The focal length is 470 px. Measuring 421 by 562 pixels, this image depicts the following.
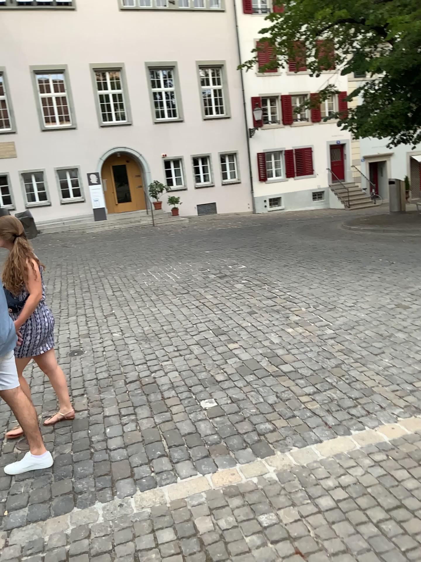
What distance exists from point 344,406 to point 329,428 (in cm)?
33

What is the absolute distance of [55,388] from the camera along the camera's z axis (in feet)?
12.1

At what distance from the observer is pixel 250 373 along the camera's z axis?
169 inches

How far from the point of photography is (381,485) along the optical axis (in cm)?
266

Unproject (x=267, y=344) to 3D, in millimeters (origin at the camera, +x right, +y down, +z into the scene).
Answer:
(586, 680, 4879)

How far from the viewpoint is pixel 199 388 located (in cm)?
409

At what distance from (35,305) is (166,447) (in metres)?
1.42

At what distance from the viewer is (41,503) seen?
2795 millimetres

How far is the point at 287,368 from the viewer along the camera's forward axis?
4.28 meters

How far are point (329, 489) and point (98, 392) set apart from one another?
2.24 metres

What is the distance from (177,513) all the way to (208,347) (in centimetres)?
244

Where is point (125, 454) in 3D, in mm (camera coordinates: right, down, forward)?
(-593, 1200, 3213)

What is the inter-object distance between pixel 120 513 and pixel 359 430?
1.67 m

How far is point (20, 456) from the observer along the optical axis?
3.34m

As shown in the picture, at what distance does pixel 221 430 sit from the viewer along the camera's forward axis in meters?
3.41

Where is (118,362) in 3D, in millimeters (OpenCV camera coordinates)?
(-951, 847, 4789)

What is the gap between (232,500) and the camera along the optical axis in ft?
8.73
